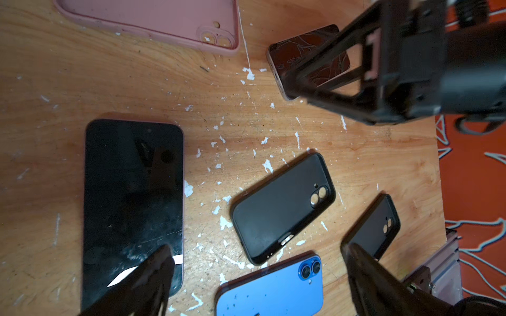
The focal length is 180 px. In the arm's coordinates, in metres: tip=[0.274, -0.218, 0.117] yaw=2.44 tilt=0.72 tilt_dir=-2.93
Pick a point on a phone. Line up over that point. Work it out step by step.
Phone: at (134, 197)
Spot straight below the gripper: (207, 212)
Error right in the picture ≈ -0.064 m
Error up in the picture ≈ 0.021 m
Picture right, in the arm's axes = (cos(yaw), sin(yaw)) = (cos(2.44), sin(2.44)) = (-0.764, 0.645)
Picture up, in the arm's axes = (-sin(yaw), cos(yaw)) = (-0.645, -0.764)
Move = error right * picture right + error up * picture up = -0.064 * (-0.764, 0.645) + 0.021 * (-0.645, -0.764) = (0.035, -0.057) m
Target = tip + move = (0.274, -0.218) + (0.035, -0.057) = (0.309, -0.275) m
Distance to move = sqrt(0.035^2 + (-0.057)^2) = 0.067 m
Lined up already (within 0.02 m)? 0.067 >= 0.02, so no
